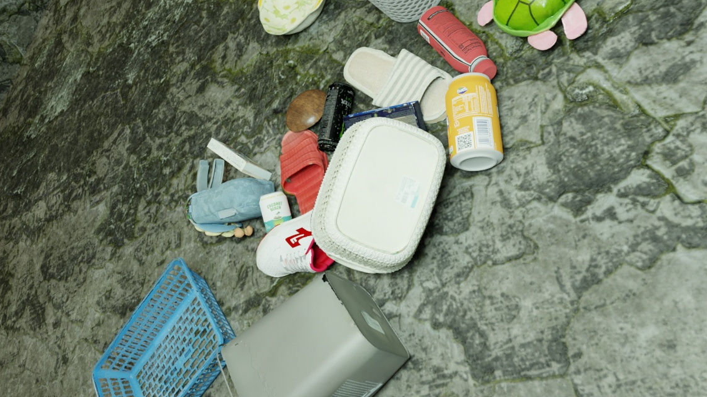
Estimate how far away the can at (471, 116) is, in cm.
90.3
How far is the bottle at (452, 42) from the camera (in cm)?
97.7
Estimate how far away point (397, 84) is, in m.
1.030
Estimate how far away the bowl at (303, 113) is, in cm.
118.8
